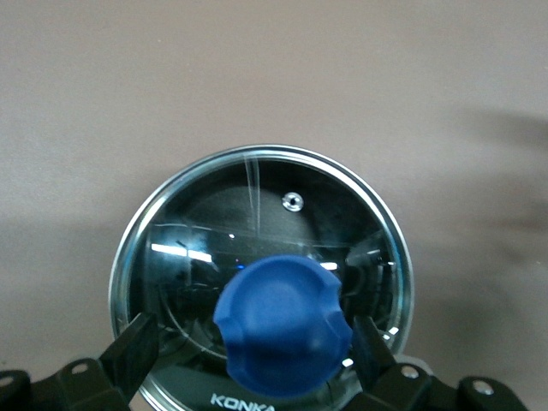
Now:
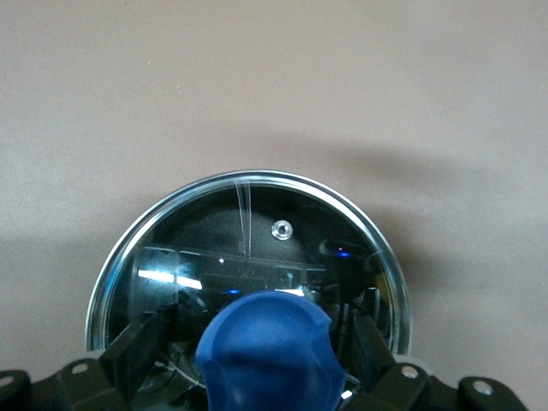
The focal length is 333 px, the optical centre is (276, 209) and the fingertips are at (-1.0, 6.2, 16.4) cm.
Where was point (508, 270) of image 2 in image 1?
[508, 249]
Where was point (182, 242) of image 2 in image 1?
[194, 218]
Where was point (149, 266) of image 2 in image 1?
[162, 241]
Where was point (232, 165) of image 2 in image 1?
[241, 140]
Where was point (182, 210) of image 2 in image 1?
[193, 186]
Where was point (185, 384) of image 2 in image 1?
[196, 349]
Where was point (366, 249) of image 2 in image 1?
[374, 225]
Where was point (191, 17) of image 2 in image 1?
out of view
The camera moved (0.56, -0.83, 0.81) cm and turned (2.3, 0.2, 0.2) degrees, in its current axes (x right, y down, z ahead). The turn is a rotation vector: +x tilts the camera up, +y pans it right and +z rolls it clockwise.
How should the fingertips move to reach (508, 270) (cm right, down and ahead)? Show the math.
In image 1: (508, 249)
Lens distortion: small
Corrected for the turn = (508, 249) rotated by (-2.3, -0.2, -0.2) degrees = (508, 262)
Shift in y = 262 − 270 = -8 px, too small to triangulate
Estimated depth ≈ 29.5 cm
Right of the camera ≈ 20.8 cm
Down from the camera ≈ 5.5 cm
Offset = (right, down, depth) − fingertips = (20.8, 5.5, 29.5) − (-1.0, 6.2, 16.4) = (21.8, -0.7, 13.1) cm
If I closed now, would that point be between the fingertips? no
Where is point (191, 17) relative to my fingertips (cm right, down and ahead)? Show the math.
In image 1: out of view, so can't triangulate
Estimated depth ≈ 26.7 cm
Right of the camera = (x − centre x) × depth / focal length = (191 − 276) × 26.7 / 333 = -6.8 cm
Down from the camera = (y − centre y) × depth / focal length = (17 − 209) × 26.7 / 333 = -15.4 cm
Offset = (right, down, depth) − fingertips = (-6.8, -15.4, 26.7) − (-1.0, 6.2, 16.4) = (-5.8, -21.6, 10.3) cm
If I closed now, would that point be between the fingertips? no
